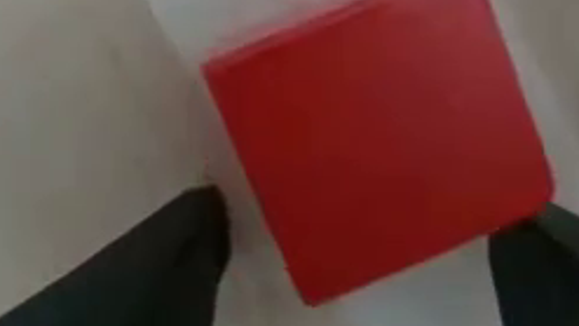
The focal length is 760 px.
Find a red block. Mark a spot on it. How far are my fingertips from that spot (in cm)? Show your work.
Where the fingertips would meet: at (356, 221), depth ≈ 10.9 cm
Red block: at (371, 99), depth ≈ 8.5 cm
Ahead = object depth − fingertip depth = 8.5 − 10.9 = -2.4 cm
Right of the fingertips ≈ -0.1 cm
Down from the fingertips ≈ -1.8 cm
Distance = √(ahead² + right² + down²) = √((-2.4)² + (-0.1)² + (-1.8)²) = 3.0 cm
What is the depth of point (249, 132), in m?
0.084
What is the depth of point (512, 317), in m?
0.096
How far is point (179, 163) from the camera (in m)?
0.106
